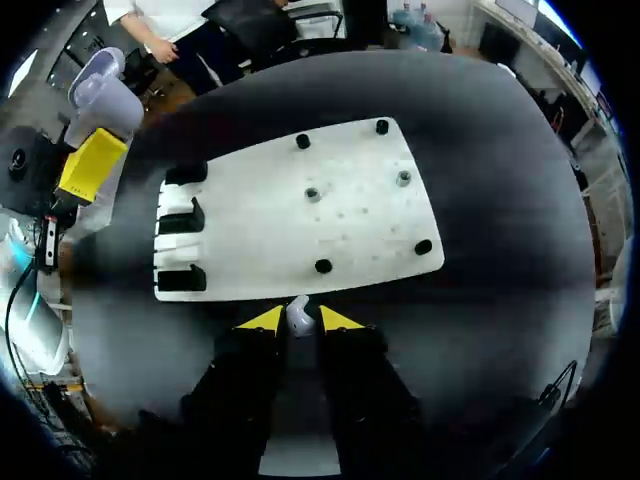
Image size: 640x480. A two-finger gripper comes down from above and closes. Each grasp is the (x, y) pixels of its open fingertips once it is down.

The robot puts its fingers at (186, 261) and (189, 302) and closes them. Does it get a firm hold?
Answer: Yes

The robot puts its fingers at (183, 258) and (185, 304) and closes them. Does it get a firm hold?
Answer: Yes

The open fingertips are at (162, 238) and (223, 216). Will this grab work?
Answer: Yes

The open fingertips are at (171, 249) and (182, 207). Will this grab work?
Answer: Yes

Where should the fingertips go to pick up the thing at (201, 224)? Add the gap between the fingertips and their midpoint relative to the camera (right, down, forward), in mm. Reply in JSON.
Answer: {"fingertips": [[188, 244], [190, 207]], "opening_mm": 41, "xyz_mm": [-123, -8, 194]}

